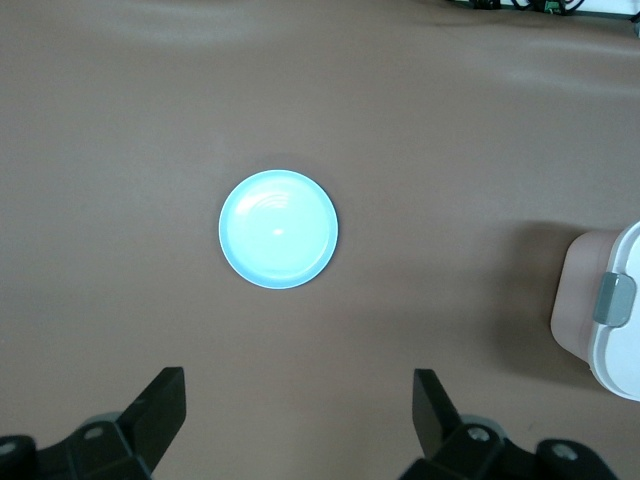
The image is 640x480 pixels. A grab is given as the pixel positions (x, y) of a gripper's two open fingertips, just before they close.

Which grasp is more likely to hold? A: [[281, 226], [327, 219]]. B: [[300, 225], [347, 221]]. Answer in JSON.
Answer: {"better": "B", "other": "too_narrow"}

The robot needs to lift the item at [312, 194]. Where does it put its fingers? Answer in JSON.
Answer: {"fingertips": [[273, 164], [278, 215]]}

